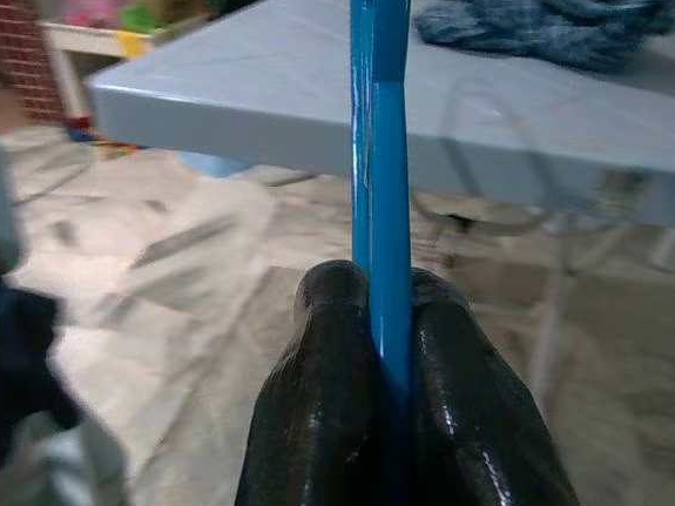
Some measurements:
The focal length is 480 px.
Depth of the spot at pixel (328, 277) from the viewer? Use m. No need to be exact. 0.08 metres
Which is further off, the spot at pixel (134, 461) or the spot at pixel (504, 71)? the spot at pixel (134, 461)
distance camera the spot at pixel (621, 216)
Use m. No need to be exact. 0.31 metres
